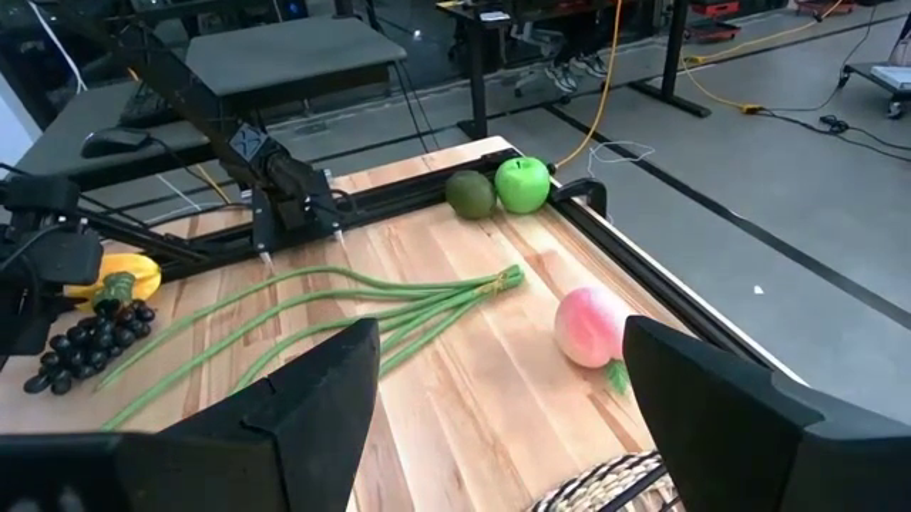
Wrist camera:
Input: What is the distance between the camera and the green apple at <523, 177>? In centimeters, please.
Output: Roughly 65.0 cm from the viewpoint.
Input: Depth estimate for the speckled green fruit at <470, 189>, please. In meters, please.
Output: Close to 0.664 m.
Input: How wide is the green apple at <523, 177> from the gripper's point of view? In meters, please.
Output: Best guess: 0.078 m.
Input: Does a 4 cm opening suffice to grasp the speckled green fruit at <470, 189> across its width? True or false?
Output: False.
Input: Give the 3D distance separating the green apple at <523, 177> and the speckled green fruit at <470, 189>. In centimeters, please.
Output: Somewhere around 7.7 cm.
